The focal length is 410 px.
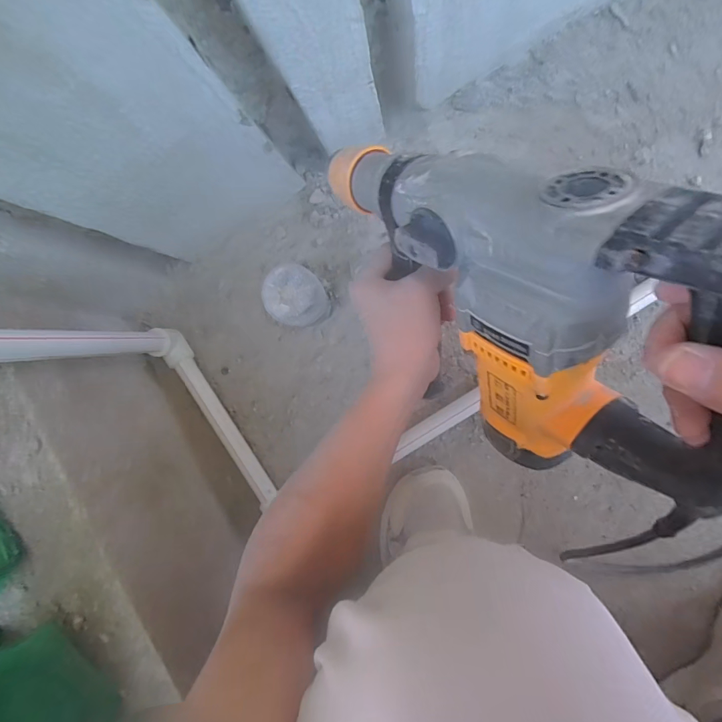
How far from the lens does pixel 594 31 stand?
1.551 ft

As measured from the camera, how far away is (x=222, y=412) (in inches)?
21.33

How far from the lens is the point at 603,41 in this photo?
0.473 m

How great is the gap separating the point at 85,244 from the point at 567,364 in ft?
1.509

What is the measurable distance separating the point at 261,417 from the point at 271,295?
7.44 inches

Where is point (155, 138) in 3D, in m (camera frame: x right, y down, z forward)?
(-0.159, -0.172, 0.319)

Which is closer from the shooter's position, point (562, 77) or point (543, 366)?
point (543, 366)

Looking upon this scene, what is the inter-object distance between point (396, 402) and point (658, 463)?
0.173 meters

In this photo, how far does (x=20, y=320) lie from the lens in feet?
1.289

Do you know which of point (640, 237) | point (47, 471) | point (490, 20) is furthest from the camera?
point (490, 20)

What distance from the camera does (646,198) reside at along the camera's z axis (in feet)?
0.607

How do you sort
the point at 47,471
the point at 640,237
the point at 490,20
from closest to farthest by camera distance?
the point at 640,237, the point at 47,471, the point at 490,20

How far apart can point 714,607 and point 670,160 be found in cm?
53.2

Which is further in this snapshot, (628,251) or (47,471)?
(47,471)

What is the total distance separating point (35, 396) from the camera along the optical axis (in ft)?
1.203

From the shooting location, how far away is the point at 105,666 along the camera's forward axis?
0.362 m

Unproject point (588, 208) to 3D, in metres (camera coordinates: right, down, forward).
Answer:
(0.106, -0.071, 0.193)

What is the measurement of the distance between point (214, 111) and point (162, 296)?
11.80 inches

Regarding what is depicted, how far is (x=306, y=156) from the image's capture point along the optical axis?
20.04 inches

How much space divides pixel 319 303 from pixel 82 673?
0.394 meters

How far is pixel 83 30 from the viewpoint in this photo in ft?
0.723

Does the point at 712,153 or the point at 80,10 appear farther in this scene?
the point at 712,153

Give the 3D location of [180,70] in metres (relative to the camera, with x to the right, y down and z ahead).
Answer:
(-0.118, -0.190, 0.270)
